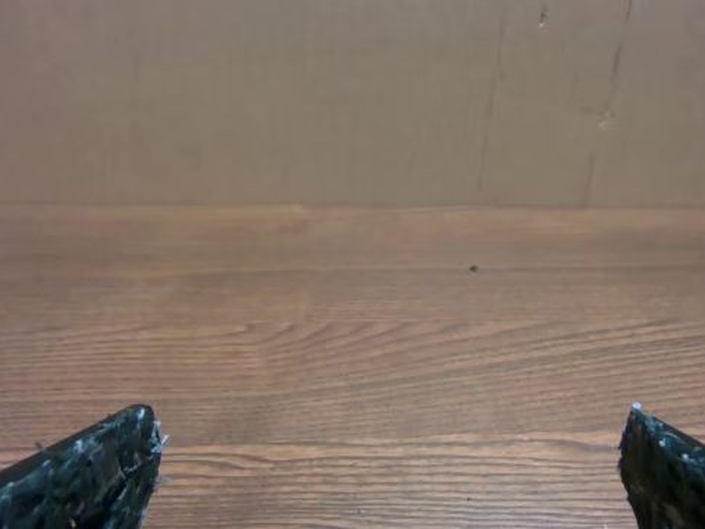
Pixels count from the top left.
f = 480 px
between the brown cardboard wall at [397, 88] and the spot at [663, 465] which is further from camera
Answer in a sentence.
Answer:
Of the brown cardboard wall at [397, 88] and the spot at [663, 465], the camera is farther from the brown cardboard wall at [397, 88].
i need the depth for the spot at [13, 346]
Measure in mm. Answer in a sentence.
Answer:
The camera is separated from the spot at [13, 346] by 390 millimetres.
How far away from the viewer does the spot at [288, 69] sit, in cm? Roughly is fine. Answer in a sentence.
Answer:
The distance between the lens and the spot at [288, 69] is 56 centimetres.
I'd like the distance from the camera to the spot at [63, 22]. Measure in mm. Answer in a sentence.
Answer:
The z-distance from the camera to the spot at [63, 22] is 543 millimetres.
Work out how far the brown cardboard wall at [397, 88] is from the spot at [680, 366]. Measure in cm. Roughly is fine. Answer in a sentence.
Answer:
From the brown cardboard wall at [397, 88] to the spot at [680, 366] it is 41 centimetres.
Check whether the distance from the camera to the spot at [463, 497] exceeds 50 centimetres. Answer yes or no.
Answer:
No
